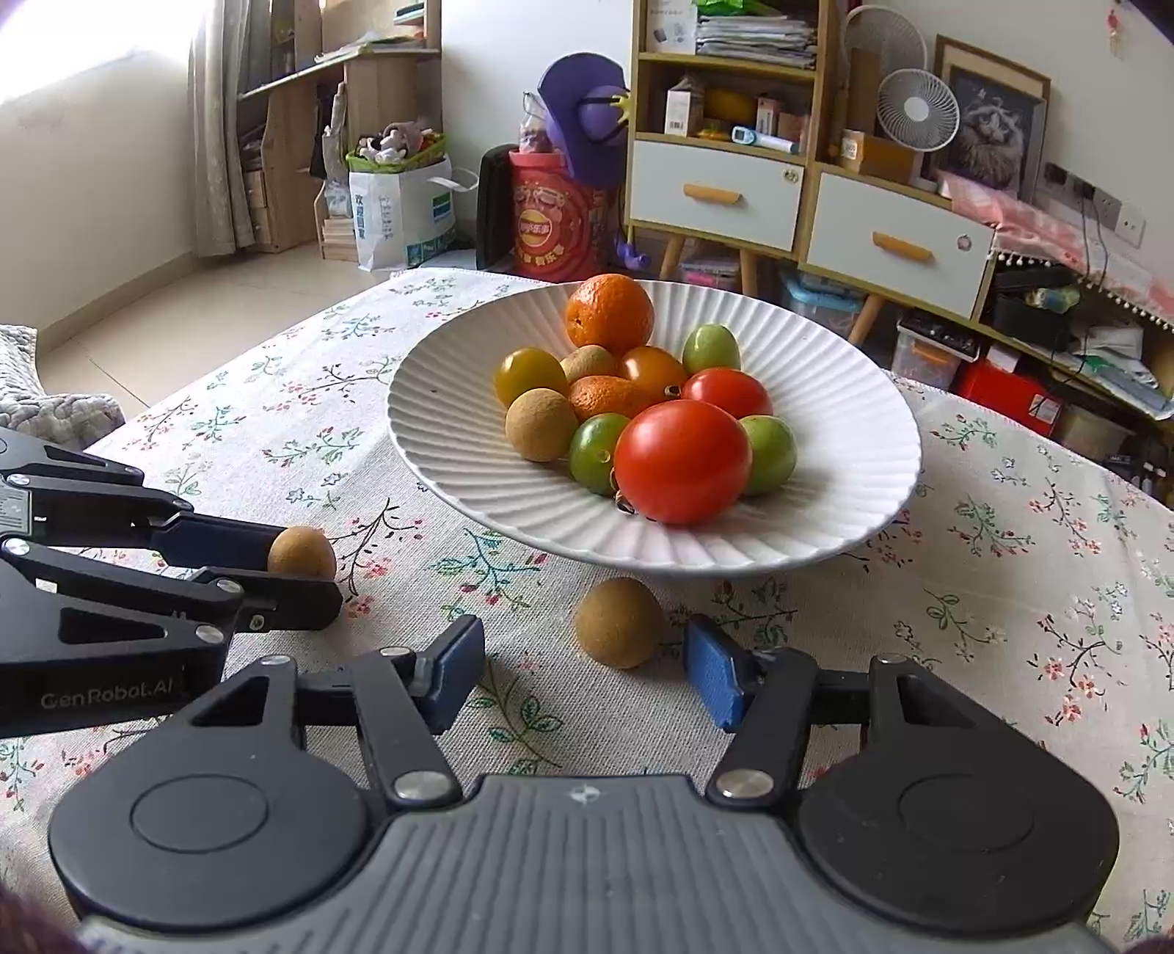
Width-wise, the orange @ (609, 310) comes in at 39 mm.
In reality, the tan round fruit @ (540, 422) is 26 mm wide.
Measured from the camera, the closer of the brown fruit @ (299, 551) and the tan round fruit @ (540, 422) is the brown fruit.
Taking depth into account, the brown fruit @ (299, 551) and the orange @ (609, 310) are 159 mm apart.
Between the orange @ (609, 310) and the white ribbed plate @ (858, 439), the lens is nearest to the white ribbed plate.
